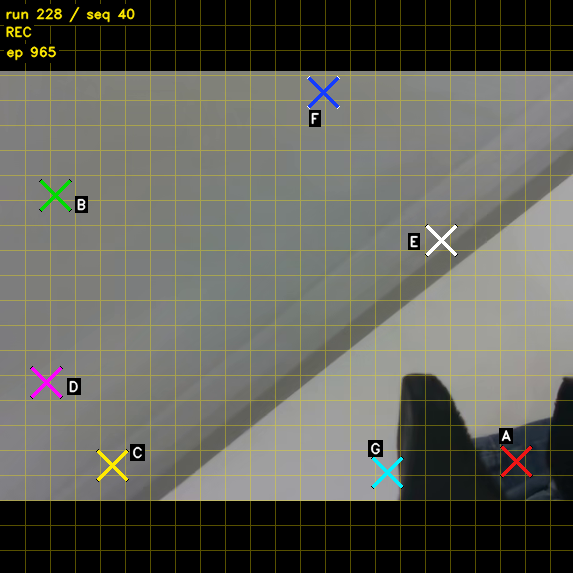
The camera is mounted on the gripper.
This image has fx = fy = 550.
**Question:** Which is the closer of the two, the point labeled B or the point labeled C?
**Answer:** That would be the point labeled B.

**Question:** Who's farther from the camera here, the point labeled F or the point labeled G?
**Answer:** The more distant is the point labeled G.

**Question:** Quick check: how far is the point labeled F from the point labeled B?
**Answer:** About 0.202 m.

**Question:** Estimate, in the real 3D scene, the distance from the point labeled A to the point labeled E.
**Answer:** The distance is about 0.253 m.

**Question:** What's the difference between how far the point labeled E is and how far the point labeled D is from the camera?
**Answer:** The point labeled E is 0.171 m farther back.

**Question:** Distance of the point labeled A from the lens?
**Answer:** About 0.472 m from the camera.

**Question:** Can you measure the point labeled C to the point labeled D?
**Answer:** Close to 0.140 m.

